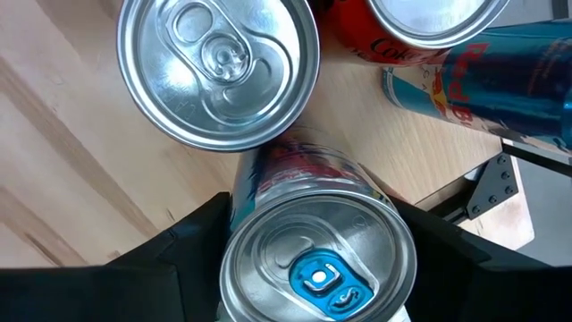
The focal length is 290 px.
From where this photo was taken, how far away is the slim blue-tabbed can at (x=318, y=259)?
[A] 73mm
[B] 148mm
[A] 73mm
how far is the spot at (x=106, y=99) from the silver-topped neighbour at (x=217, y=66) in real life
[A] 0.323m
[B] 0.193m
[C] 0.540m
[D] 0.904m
[B] 0.193m
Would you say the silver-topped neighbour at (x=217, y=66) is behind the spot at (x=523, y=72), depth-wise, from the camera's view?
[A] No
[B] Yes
[A] No
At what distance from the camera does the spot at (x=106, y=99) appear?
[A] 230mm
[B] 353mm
[A] 230mm
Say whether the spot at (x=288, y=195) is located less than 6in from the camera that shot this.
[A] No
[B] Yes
[B] Yes
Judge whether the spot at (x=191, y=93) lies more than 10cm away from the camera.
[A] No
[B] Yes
[A] No
